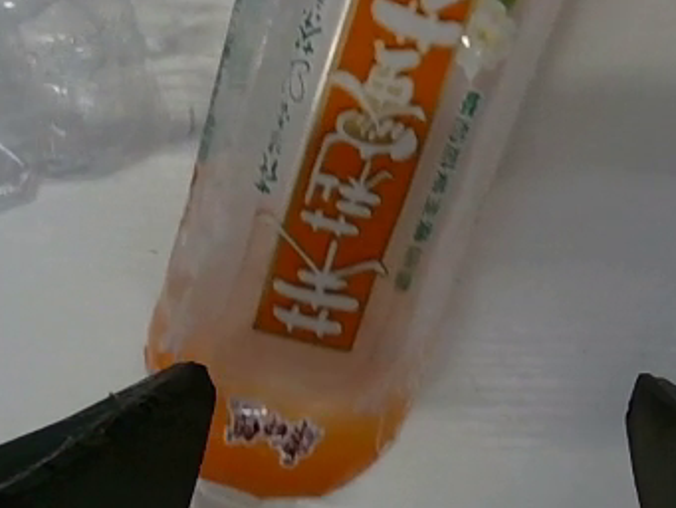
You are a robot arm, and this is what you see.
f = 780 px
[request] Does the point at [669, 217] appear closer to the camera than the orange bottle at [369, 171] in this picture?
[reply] no
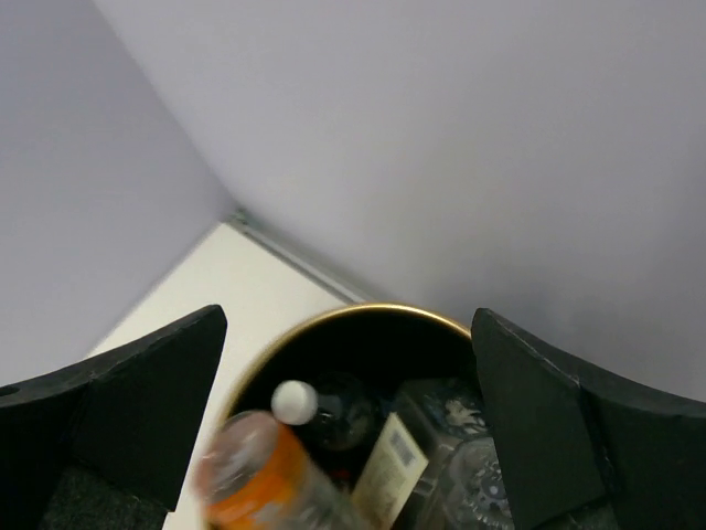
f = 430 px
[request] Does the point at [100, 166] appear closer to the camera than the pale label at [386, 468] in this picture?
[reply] no
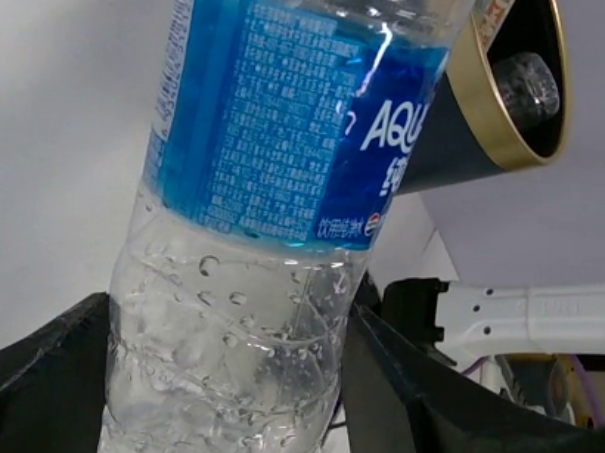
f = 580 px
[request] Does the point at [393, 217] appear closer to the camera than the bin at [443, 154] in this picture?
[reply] no
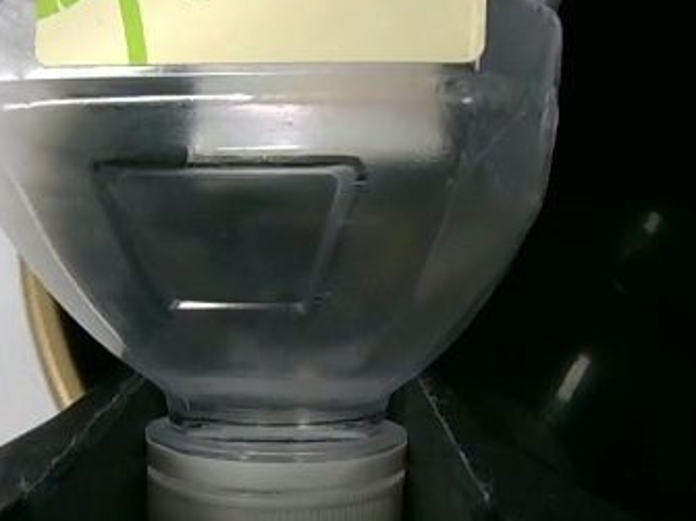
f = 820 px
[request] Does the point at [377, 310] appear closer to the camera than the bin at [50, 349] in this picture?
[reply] yes
